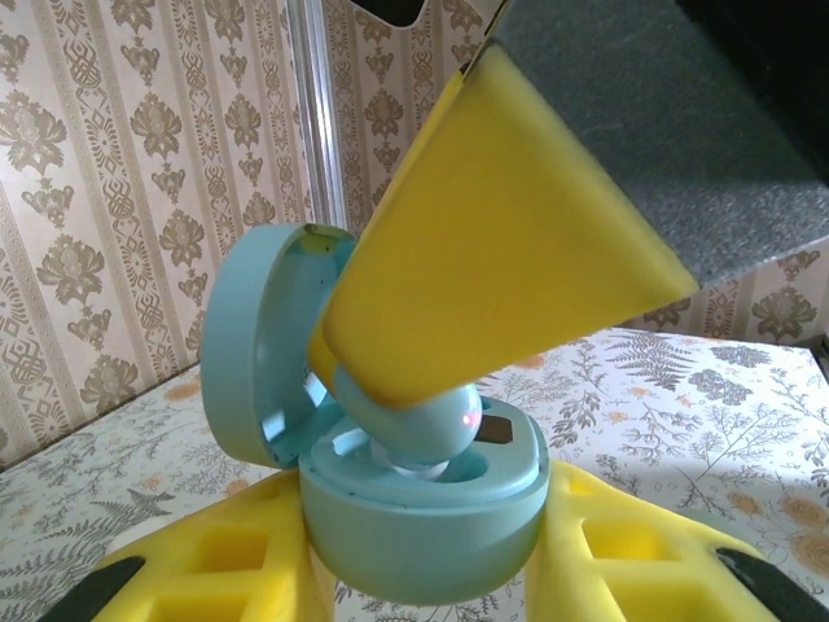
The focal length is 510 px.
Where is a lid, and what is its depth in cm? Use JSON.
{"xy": [286, 292], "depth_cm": 8.3}
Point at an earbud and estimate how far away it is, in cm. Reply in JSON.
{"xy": [421, 437], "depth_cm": 6.5}
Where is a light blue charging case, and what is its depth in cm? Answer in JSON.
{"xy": [409, 541], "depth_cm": 6.3}
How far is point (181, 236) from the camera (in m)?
0.64
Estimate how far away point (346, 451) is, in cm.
7.8
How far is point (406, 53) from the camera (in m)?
0.74
